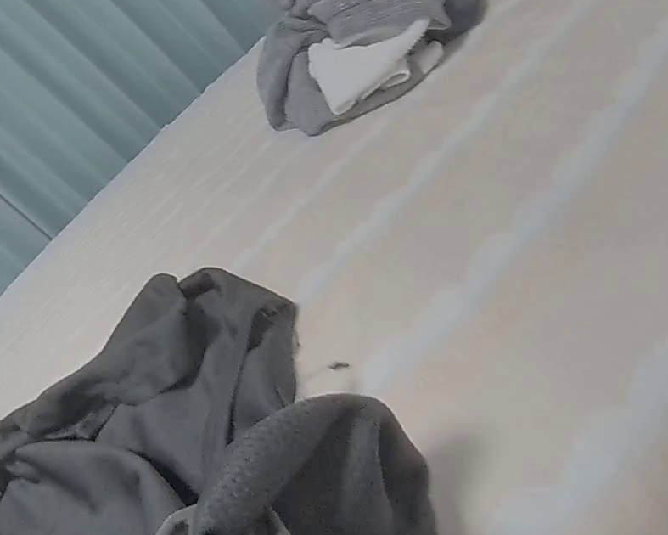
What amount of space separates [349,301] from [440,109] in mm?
146

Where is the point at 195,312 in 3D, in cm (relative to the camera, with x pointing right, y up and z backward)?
(-8.1, -2.7, -25.1)

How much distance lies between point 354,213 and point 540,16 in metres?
0.196

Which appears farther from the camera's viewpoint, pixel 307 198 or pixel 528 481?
pixel 307 198

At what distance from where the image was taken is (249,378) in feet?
0.641

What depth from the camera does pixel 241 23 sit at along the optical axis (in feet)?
4.510

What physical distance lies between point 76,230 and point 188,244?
71.2 cm

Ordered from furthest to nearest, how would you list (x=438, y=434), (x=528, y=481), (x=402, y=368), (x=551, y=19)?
1. (x=551, y=19)
2. (x=402, y=368)
3. (x=438, y=434)
4. (x=528, y=481)

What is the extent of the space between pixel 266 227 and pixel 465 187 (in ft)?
0.470

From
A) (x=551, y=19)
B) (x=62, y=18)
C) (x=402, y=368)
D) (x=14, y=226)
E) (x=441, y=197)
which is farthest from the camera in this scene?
(x=14, y=226)

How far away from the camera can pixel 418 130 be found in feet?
0.896

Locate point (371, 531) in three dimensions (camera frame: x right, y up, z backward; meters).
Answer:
(0.013, -0.069, -0.108)

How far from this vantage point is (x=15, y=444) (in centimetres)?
24.6

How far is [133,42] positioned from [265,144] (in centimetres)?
119.4

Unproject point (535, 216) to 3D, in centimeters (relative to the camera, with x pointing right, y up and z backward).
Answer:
(8.1, 2.0, -17.6)

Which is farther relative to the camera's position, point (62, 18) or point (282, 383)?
point (62, 18)

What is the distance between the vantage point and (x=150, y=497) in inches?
6.61

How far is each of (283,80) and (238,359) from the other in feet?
0.985

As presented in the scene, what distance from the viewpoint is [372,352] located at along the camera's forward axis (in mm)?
177

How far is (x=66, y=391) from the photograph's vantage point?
24.1 cm

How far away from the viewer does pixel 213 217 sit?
0.378m

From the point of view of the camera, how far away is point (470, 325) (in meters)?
0.161
